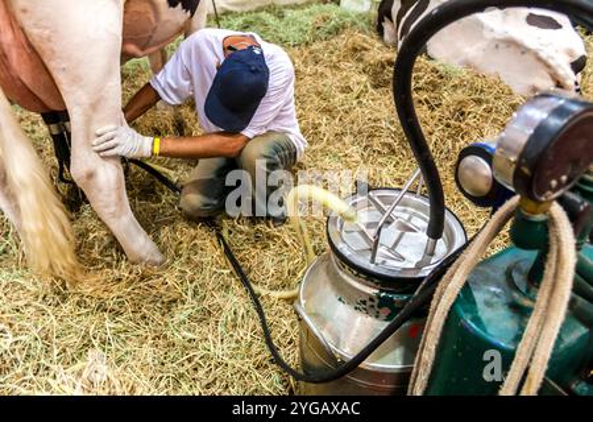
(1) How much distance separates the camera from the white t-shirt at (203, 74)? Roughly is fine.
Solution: 97 inches.
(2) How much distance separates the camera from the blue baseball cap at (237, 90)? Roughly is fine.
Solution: 89 inches.
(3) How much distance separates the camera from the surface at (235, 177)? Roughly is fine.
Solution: 104 inches.
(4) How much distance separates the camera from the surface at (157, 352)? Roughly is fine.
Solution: 85 inches.
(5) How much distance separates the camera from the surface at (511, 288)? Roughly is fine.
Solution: 64 inches.
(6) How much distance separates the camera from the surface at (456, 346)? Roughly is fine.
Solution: 64 inches.
